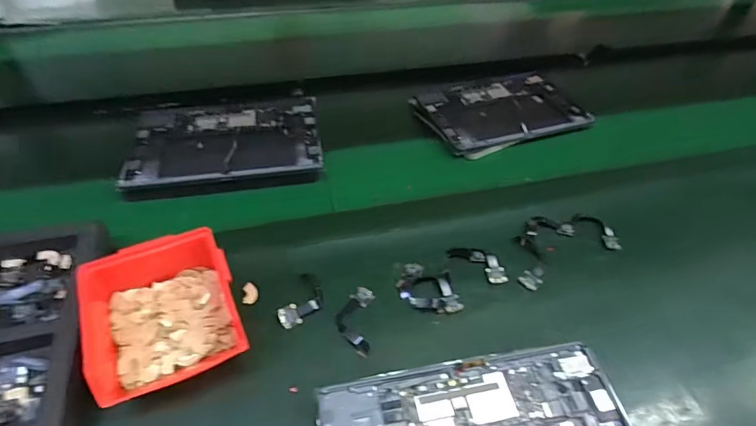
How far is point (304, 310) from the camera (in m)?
0.455
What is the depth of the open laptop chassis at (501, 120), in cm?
71.3
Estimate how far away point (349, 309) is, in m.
0.447
